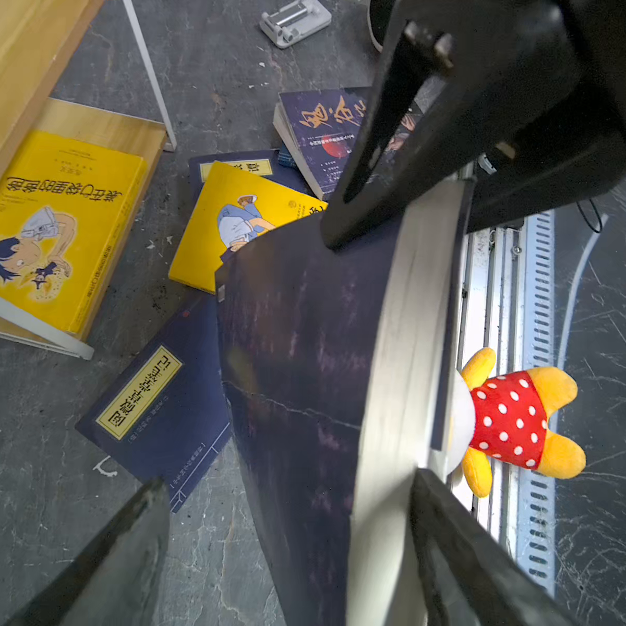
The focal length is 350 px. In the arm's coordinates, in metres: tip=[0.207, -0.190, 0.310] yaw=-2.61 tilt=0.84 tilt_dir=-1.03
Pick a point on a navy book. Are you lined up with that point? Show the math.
Navy book: pixel (156, 422)
Spot straight below the gripper: (287, 493)
Gap right in the picture: about -0.138 m
Gap up in the picture: about 0.034 m
Picture right, in the arm's axes = (cos(yaw), sin(yaw)) = (cos(-2.61), sin(-2.61)) = (-0.862, -0.507)
Picture up, in the arm's axes = (-sin(yaw), cos(yaw)) = (0.507, -0.862)
Move = gap right * picture right + gap up * picture up = -0.138 * (-0.862, -0.507) + 0.034 * (0.507, -0.862) = (0.136, 0.041) m
Target = tip + move = (0.207, -0.190) + (0.136, 0.041) = (0.343, -0.149) m
Length of the move = sqrt(0.136^2 + 0.041^2) = 0.142 m
Lined up (within 0.02 m)? 0.142 >= 0.02, so no
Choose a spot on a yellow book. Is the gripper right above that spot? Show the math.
Yellow book: pixel (243, 205)
Spot straight below the gripper: (287, 493)
Gap right in the picture: about -0.052 m
Gap up in the picture: about 0.260 m
Picture right, in the arm's axes = (cos(yaw), sin(yaw)) = (cos(-2.61), sin(-2.61)) = (-0.862, -0.507)
Picture up, in the arm's axes = (-sin(yaw), cos(yaw)) = (0.507, -0.862)
Move = gap right * picture right + gap up * picture up = -0.052 * (-0.862, -0.507) + 0.260 * (0.507, -0.862) = (0.177, -0.198) m
Target = tip + move = (0.207, -0.190) + (0.177, -0.198) = (0.384, -0.388) m
Length of the move = sqrt(0.177^2 + (-0.198)^2) = 0.266 m
Lined up (within 0.02 m)? 0.266 >= 0.02, so no
